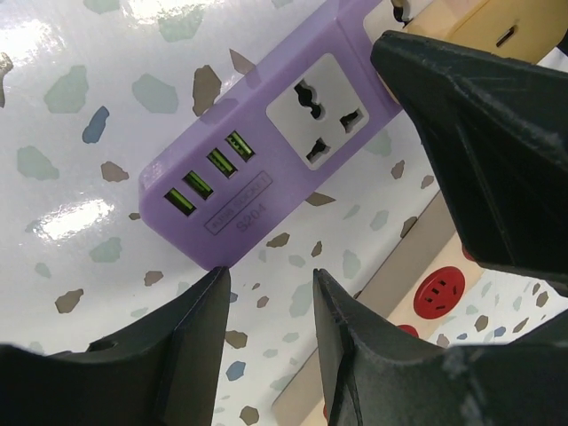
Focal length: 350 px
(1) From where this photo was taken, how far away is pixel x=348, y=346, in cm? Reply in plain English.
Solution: The camera is separated from pixel x=348, y=346 by 7.2 centimeters.
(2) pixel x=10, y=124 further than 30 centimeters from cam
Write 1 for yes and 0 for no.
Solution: 0
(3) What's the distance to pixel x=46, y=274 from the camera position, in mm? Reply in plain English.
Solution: Pixel x=46, y=274 is at a depth of 153 millimeters.
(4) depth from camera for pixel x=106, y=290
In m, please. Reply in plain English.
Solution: In camera coordinates, pixel x=106, y=290 has a depth of 0.166 meters.
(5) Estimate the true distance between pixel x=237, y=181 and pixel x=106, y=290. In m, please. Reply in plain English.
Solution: The vector from pixel x=237, y=181 to pixel x=106, y=290 has a length of 0.090 meters.
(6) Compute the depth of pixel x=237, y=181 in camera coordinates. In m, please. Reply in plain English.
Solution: The estimated depth of pixel x=237, y=181 from the camera is 0.135 meters.
